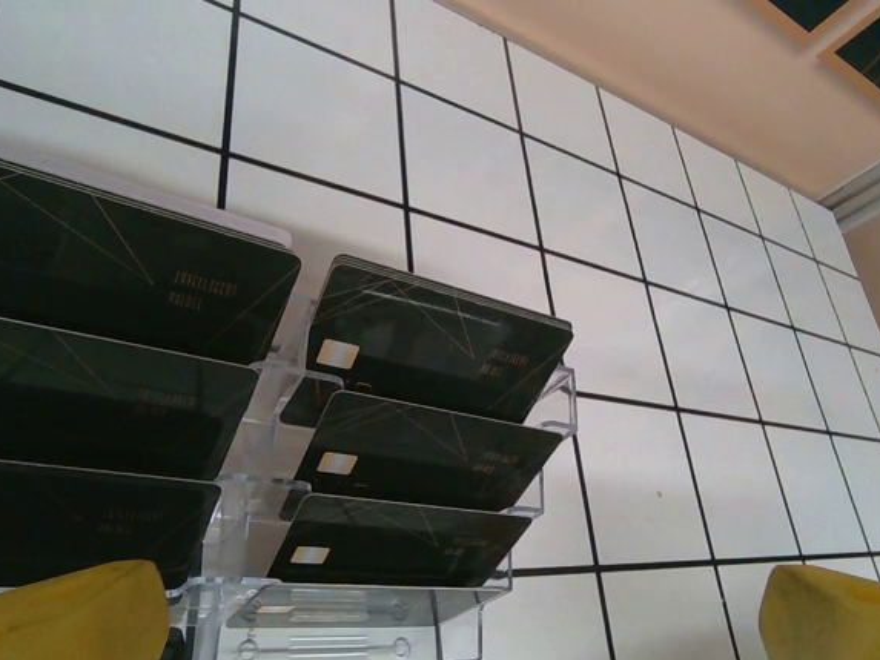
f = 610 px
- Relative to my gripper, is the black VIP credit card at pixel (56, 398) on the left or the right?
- left
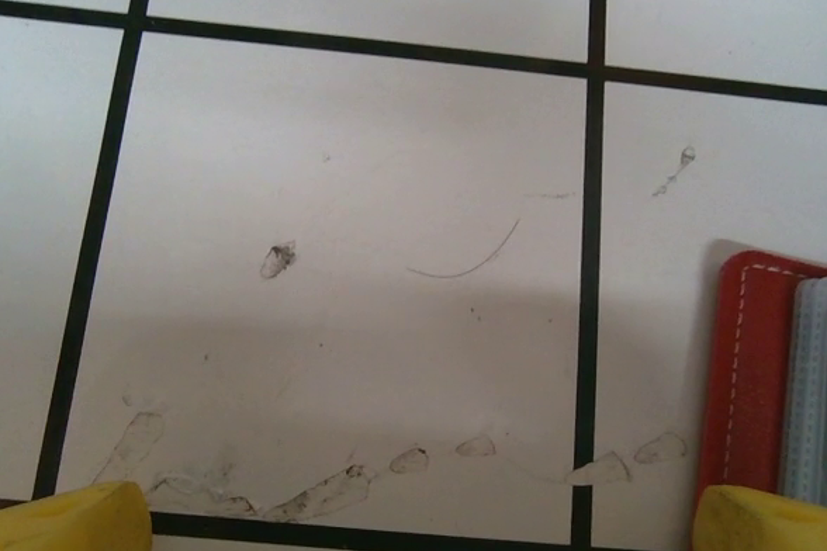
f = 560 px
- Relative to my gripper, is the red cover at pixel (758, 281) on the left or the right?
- right
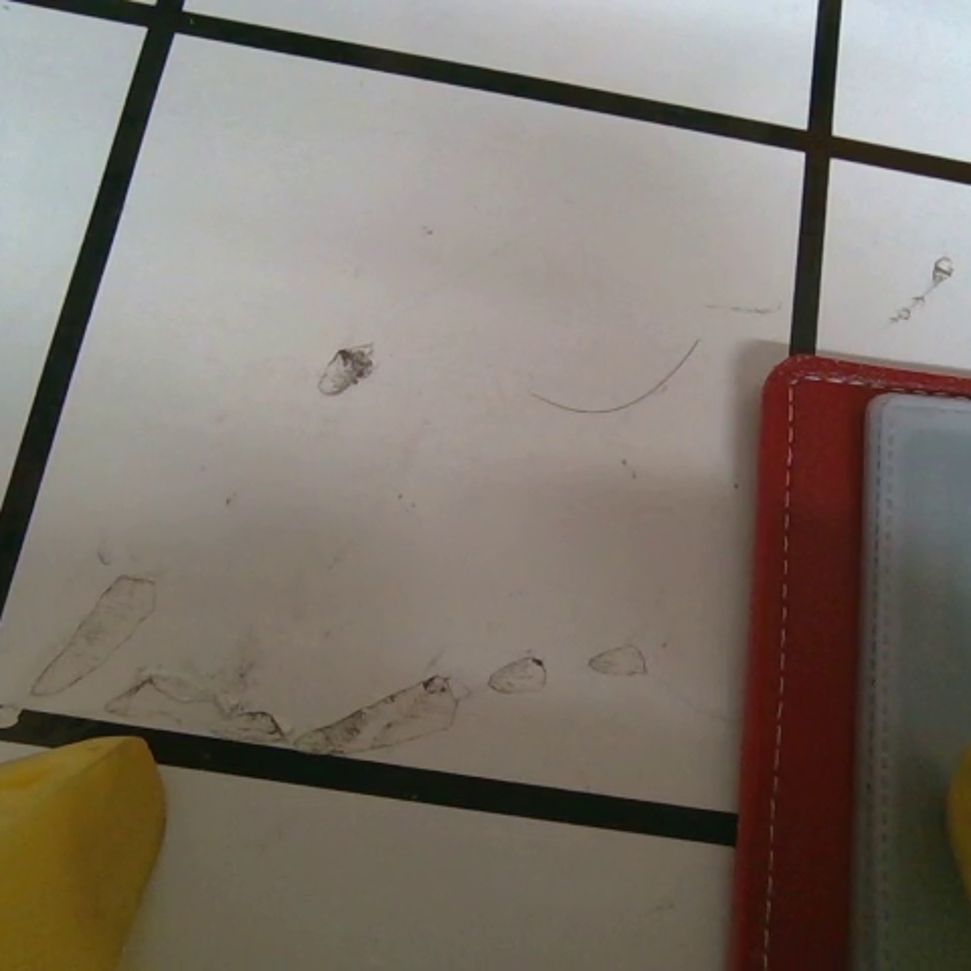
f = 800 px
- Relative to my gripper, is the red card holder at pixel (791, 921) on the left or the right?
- right
